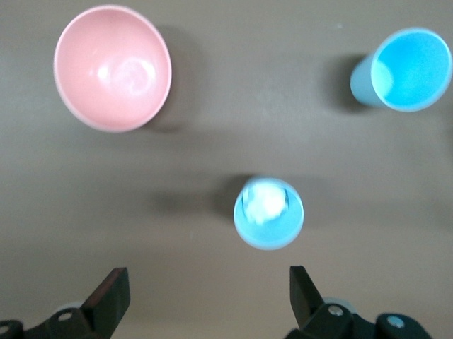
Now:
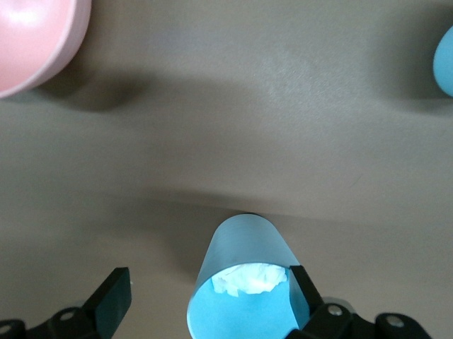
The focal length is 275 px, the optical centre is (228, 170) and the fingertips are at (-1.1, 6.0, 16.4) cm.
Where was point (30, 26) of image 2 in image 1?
[140, 97]
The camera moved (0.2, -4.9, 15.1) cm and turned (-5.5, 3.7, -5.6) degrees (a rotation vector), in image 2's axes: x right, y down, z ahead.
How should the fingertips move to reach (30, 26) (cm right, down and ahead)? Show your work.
In image 1: (140, 97)
Lens distortion: small
Corrected for the turn = (140, 97) rotated by (5.5, -3.7, 5.6) degrees = (126, 56)
Disparity in x = 126 - 30 = 96 px
Pixels from centre = 126 - 228 = -102 px
Depth = (focal length * move right - pixels from centre * move ahead) / disparity = (275 * 0.2 - (-102) * 15.1) / 96 = (55 - (-1540.2)) / 96 = 1595.2 / 96 = 16.6 cm
Right of the camera ≈ -12.0 cm
Down from the camera ≈ -8.8 cm
Offset = (right, down, depth) - fingertips = (-12.0, -8.8, 16.6) - (-1.1, 6.0, 16.4) = (-10.9, -14.8, 0.2) cm
Would closing now pinch that exact spot? no
